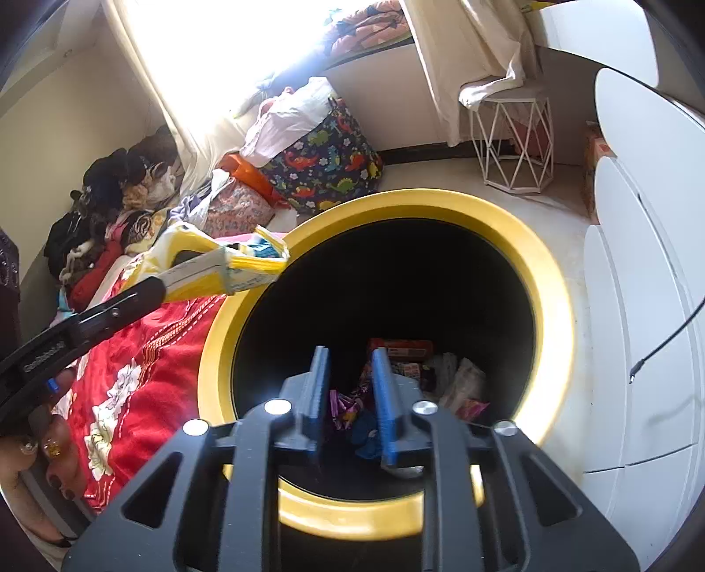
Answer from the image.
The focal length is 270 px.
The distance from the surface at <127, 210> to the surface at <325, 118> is 1405 mm.
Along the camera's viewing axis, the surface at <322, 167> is 1065 mm out.
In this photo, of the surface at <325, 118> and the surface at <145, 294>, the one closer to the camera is the surface at <145, 294>.
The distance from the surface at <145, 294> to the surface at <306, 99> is 1103 mm.
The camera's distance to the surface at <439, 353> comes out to 353 mm.
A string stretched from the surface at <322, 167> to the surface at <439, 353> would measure 964 mm.
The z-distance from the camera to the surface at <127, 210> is 1261 mm.
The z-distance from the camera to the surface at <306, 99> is 902 mm.
